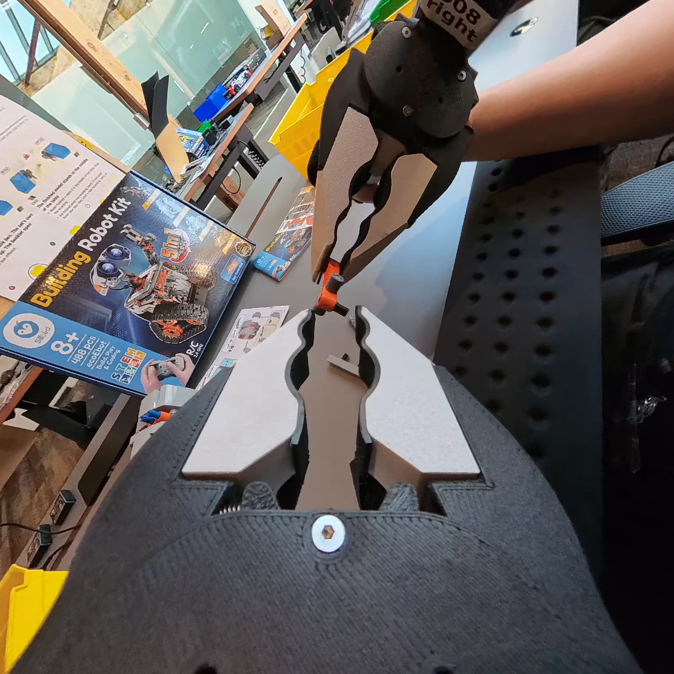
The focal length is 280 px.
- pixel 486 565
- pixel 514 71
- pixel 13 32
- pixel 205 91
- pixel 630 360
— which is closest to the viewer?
pixel 486 565

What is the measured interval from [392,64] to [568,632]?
236 mm

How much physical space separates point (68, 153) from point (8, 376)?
1.64 m

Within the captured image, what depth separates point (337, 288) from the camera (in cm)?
14.5

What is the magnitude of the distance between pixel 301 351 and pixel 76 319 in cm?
44.0

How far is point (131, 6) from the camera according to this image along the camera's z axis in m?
3.61

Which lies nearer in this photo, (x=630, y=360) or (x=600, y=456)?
(x=600, y=456)

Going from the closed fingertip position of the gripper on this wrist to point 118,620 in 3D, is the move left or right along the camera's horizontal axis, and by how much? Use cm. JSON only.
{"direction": "left", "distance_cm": 3.1}

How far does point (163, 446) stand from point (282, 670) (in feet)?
0.17

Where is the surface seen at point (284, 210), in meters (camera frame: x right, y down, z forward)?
(-0.112, -0.272, 0.609)

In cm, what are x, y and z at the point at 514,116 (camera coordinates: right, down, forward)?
(15.1, -18.8, 24.1)

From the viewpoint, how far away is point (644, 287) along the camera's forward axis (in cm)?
28.2

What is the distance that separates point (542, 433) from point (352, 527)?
0.17m

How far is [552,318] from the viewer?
191 mm

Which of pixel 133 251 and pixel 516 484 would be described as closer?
pixel 516 484

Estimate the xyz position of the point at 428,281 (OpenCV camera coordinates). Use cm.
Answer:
(9.5, -5.7, 29.3)

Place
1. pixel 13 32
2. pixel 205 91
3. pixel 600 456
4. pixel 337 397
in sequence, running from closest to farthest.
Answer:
pixel 600 456
pixel 337 397
pixel 13 32
pixel 205 91

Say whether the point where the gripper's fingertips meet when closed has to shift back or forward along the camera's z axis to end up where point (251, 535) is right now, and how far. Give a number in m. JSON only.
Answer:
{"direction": "back", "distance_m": 0.103}

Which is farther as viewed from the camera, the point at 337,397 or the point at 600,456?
the point at 337,397

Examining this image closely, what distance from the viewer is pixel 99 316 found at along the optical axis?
0.39 m

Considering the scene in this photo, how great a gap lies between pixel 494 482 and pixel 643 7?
36.2 centimetres

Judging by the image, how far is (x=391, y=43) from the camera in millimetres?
164

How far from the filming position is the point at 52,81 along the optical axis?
119.47 inches

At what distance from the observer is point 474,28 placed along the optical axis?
15.1 centimetres

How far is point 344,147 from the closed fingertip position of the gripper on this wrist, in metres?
0.10

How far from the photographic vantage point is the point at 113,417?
0.58 metres

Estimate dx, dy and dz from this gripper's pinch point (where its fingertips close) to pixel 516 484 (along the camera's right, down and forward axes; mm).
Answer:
(40, 46, -92)
